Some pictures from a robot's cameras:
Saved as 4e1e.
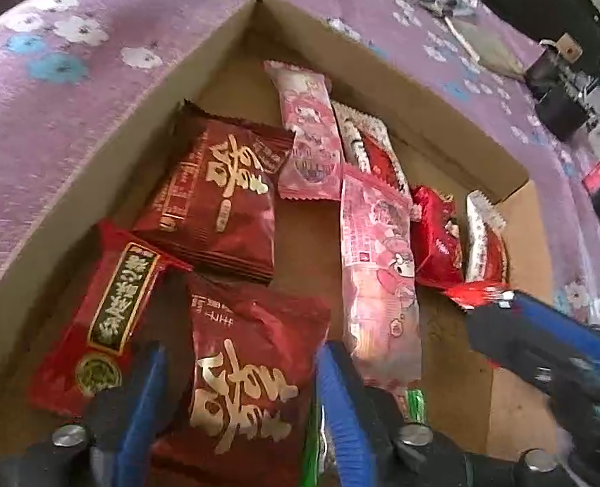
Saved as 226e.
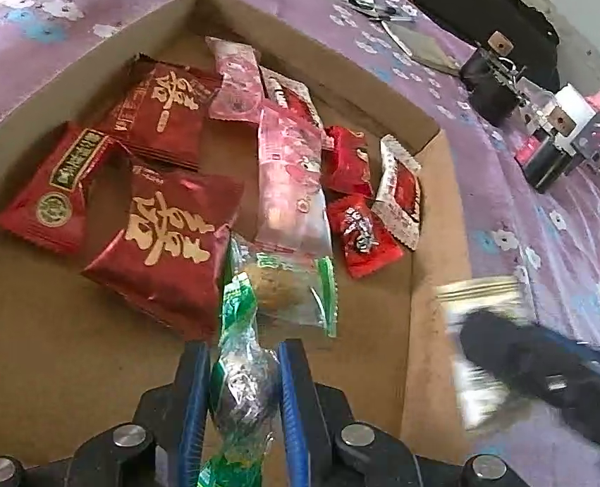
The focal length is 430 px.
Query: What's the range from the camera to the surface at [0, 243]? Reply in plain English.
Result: Close to 13.3 centimetres.
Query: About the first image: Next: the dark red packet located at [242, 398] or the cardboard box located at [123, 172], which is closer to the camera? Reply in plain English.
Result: The dark red packet is closer.
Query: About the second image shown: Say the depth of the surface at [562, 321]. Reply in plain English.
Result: I'd estimate 33.0 centimetres.
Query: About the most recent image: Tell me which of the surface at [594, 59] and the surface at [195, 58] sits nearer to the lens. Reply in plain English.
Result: Closer: the surface at [195, 58]
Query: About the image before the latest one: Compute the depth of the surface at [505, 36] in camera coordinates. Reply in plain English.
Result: Around 53.9 centimetres.
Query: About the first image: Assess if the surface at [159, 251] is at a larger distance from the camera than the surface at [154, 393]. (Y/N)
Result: Y
